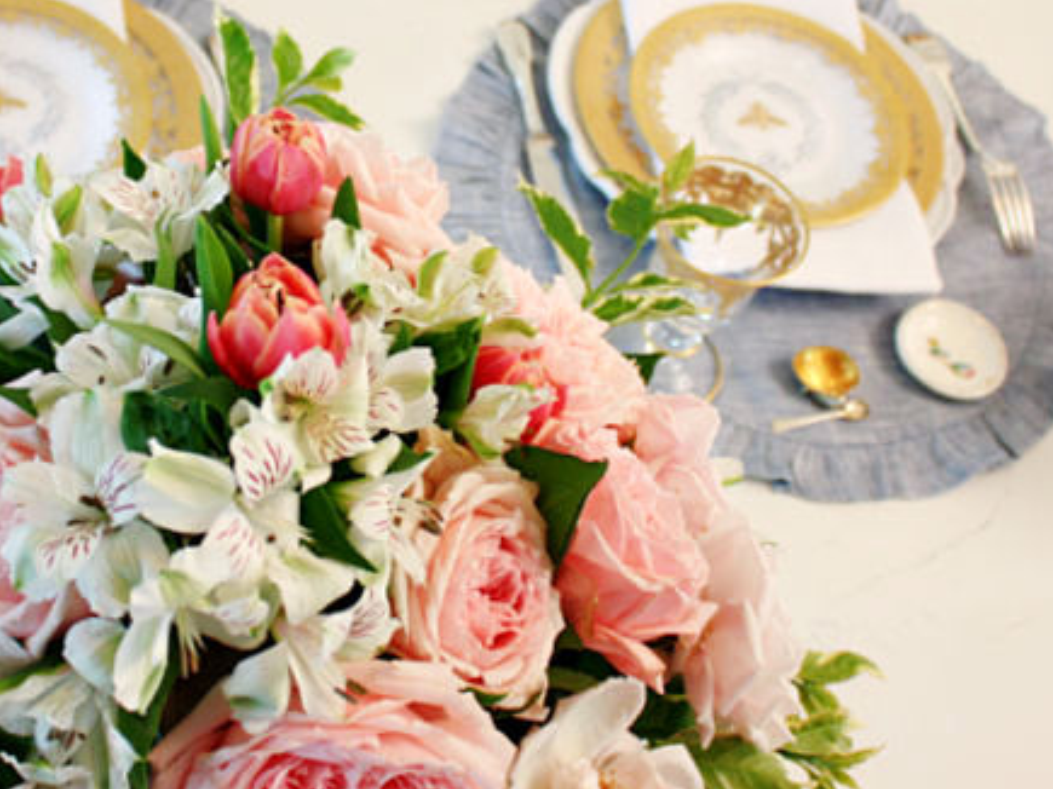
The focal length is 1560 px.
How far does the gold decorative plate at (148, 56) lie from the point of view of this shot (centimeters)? 101.9 cm
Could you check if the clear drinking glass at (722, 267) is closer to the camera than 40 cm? nope
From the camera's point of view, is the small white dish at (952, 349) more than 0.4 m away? yep
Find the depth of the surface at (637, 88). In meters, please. 1.051 m
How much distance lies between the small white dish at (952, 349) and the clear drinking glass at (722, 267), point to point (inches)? 6.3 in
